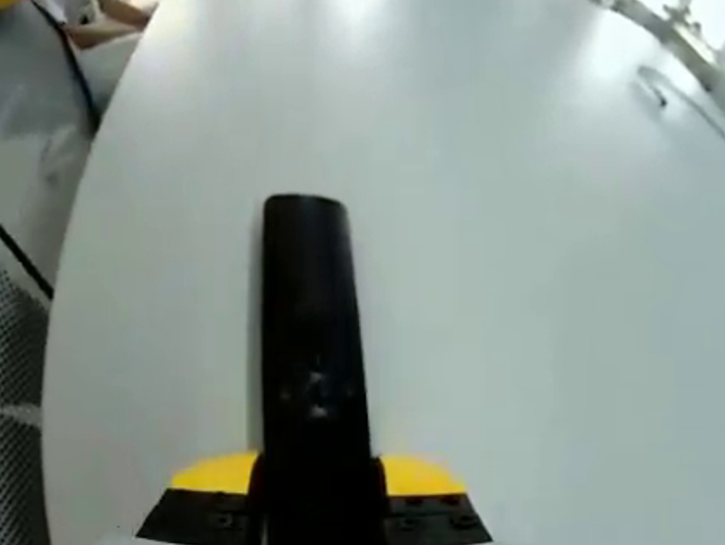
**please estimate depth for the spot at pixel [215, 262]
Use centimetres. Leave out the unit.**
14.7

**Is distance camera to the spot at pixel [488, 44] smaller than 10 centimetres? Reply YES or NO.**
NO.

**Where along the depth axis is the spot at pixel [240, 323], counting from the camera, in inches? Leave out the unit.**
5.4

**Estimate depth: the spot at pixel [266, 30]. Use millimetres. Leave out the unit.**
243

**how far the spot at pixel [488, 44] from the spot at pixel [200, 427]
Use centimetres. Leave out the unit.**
36.5

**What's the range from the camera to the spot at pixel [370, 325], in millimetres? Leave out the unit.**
145

